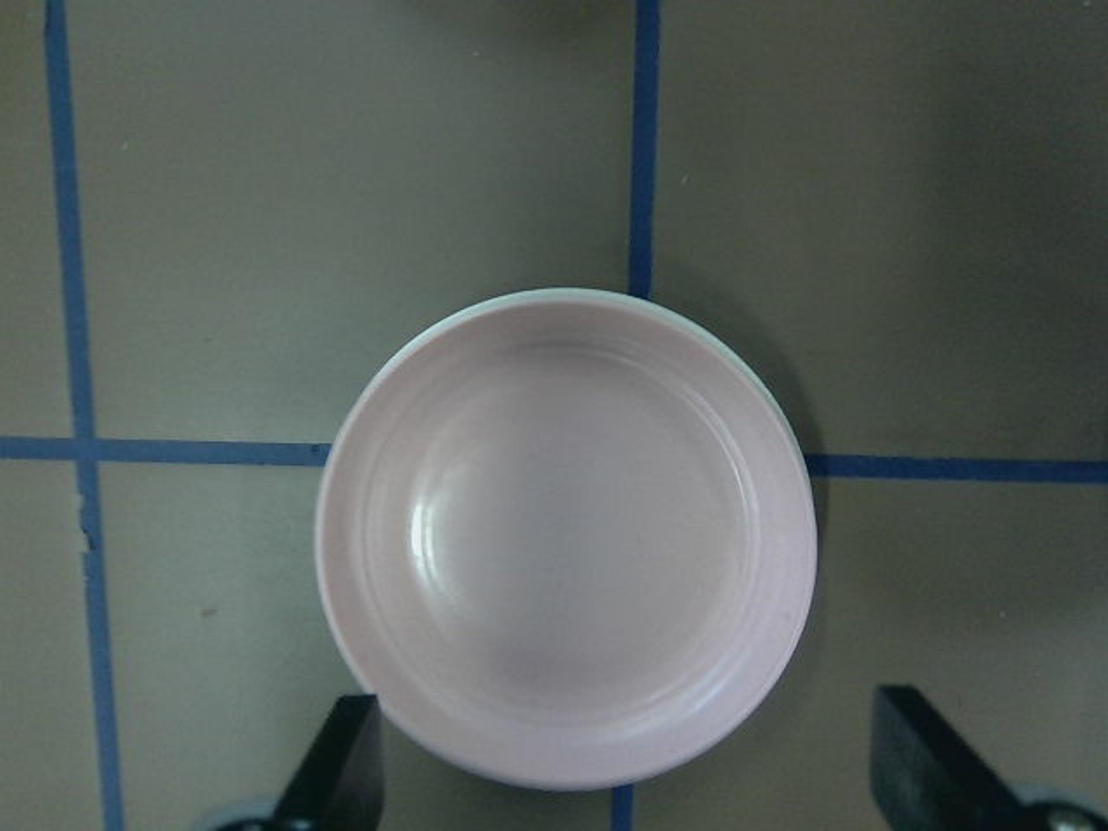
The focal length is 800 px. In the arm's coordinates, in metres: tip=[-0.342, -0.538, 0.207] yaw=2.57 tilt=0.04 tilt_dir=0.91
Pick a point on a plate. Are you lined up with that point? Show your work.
Plate: pixel (566, 527)
Where the gripper would land: (587, 478)
Error right in the picture ≈ -0.010 m
Error up in the picture ≈ -0.023 m
Picture right, in the arm's axes = (cos(yaw), sin(yaw)) = (cos(2.57), sin(2.57)) = (-0.841, 0.541)
Picture up, in the arm's axes = (-sin(yaw), cos(yaw)) = (-0.541, -0.841)
Move = error right × picture right + error up × picture up = -0.010 × (-0.841, 0.541) + (-0.023) × (-0.541, -0.841) = (0.021, 0.014) m
New position = tip + move = (-0.342, -0.538) + (0.021, 0.014) = (-0.321, -0.524) m
Length of the move = √(0.021² + 0.014²) = 0.025 m
Lined up (within 0.02 m)? 0.025 ≥ 0.02, so no
